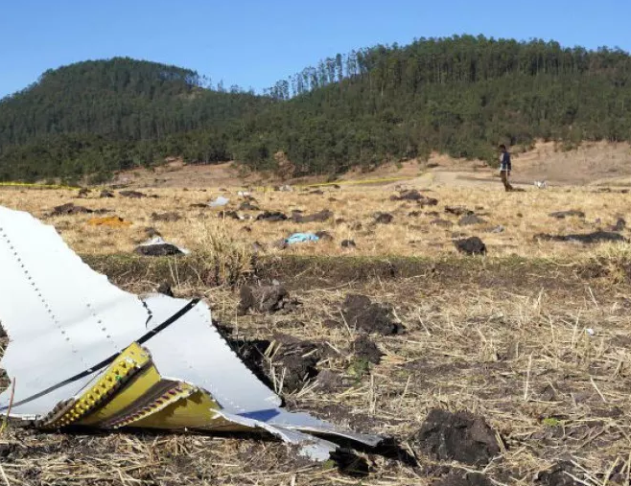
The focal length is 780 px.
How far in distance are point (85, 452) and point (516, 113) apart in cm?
5026

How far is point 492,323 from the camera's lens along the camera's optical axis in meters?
4.94

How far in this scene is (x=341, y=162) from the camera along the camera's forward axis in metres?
42.6

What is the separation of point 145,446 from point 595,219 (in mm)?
9839

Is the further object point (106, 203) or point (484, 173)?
point (484, 173)

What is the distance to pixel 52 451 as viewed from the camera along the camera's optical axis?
288 cm

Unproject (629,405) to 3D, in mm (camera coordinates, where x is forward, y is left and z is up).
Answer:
(3475, -1386, -717)

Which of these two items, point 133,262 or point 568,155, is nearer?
point 133,262

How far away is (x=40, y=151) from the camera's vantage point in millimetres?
56933

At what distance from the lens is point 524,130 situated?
147 feet

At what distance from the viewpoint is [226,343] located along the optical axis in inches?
143

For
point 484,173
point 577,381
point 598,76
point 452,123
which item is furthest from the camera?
point 598,76

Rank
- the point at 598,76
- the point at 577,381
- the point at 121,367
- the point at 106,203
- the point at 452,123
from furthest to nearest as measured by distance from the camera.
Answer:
the point at 598,76 → the point at 452,123 → the point at 106,203 → the point at 577,381 → the point at 121,367

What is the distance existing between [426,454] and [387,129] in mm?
47973

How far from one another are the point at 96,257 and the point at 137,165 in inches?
1631

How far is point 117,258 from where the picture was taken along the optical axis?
22.6 ft

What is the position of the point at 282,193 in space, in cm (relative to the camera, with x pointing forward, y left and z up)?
(1869, 80, 119)

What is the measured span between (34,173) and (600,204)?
38.6m

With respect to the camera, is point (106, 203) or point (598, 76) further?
point (598, 76)

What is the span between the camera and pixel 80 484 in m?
2.63

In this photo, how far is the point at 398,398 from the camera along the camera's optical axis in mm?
3567

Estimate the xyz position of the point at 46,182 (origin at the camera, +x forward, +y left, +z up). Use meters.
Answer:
(39.69, 13.86, 3.11)

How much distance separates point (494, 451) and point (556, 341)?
1.58 meters
